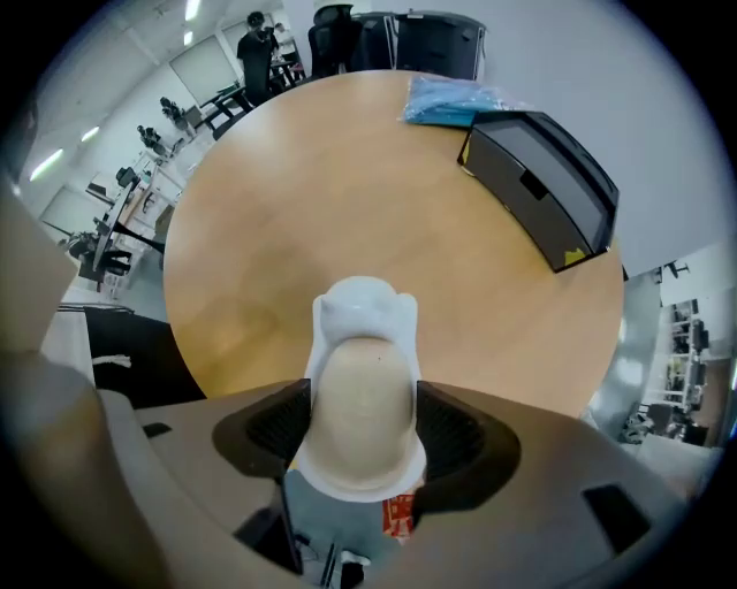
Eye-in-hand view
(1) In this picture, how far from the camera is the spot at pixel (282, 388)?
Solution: 7.5 cm
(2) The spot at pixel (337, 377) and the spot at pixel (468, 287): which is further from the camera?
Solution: The spot at pixel (468, 287)
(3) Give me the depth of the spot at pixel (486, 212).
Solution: 16.6 cm
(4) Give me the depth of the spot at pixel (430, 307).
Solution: 14.8 cm
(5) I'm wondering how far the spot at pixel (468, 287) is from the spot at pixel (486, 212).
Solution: 9.8 cm
